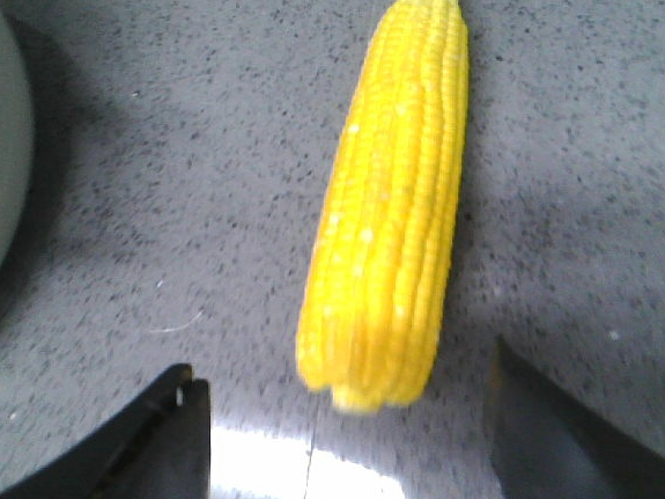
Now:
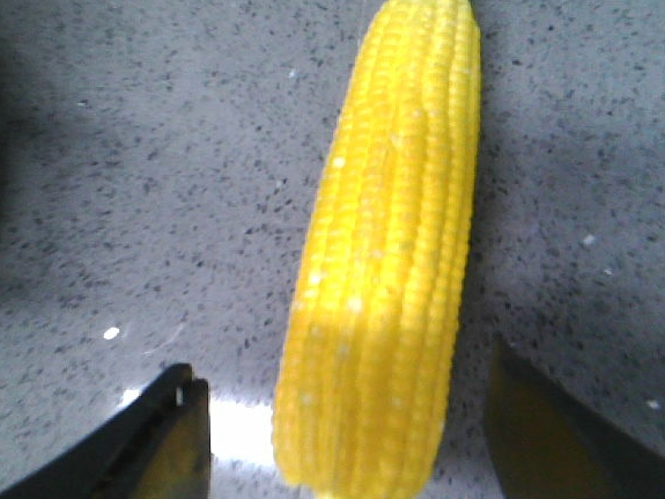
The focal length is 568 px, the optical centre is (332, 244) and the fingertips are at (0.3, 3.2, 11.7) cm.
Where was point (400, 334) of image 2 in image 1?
[403, 259]
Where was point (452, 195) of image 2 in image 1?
[444, 153]
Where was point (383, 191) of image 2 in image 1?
[389, 148]
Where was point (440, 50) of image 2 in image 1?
[434, 40]
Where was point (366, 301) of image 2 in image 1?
[375, 232]
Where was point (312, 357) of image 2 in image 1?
[332, 279]
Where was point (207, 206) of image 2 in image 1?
[240, 177]
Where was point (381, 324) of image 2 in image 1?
[387, 251]
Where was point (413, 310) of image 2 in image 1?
[413, 241]
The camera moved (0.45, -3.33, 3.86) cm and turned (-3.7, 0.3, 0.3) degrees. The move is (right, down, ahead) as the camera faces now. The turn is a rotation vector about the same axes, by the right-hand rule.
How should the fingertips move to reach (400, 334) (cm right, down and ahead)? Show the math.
In image 1: (403, 259)
Lens distortion: small
Corrected for the turn = (403, 259) rotated by (3.7, -0.3, -0.3) degrees = (400, 222)
Shift in y = 222 − 334 = -112 px
Pixels from centre = 222 − 244 = -22 px
Depth = (focal length × move down − pixels from centre × move ahead) ÷ shift = (568 × (-3.33) − (-22) × 3.86) ÷ (-112) = (-1891.44 − (-84.92)) ÷ (-112) = -1806.52 ÷ (-112) = 16.1 cm
Right of the camera = (x − centre x) × depth ÷ focal length = (400 − 332) × 16.1 ÷ 568 = 1.9 cm
Down from the camera = (y − centre y) × depth ÷ focal length = (334 − 244) × 16.1 ÷ 568 = 2.6 cm
Offset = (right, down, depth) − fingertips = (1.9, 2.6, 16.1) − (0.3, 3.2, 11.7) = (1.6, -0.6, 4.4) cm
Is that point where the fingertips would close? no
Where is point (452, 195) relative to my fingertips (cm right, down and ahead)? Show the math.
In image 1: (444, 153)
Lens distortion: small
Corrected for the turn = (444, 153) rotated by (3.7, -0.3, -0.3) degrees = (442, 114)
Shift in y = 114 − 195 = -81 px
Pixels from centre = 114 − 244 = -130 px
Depth = (focal length × move down − pixels from centre × move ahead) ÷ shift = (568 × (-3.33) − (-130) × 3.86) ÷ (-81) = (-1891.44 − (-501.8)) ÷ (-81) = -1389.64 ÷ (-81) = 17.2 cm
Right of the camera = (x − centre x) × depth ÷ focal length = (452 − 332) × 17.2 ÷ 568 = 3.6 cm
Down from the camera = (y − centre y) × depth ÷ focal length = (195 − 244) × 17.2 ÷ 568 = -1.5 cm
Offset = (right, down, depth) − fingertips = (3.6, -1.5, 17.2) − (0.3, 3.2, 11.7) = (3.3, -4.7, 5.5) cm
Is that point where the fingertips would close? no
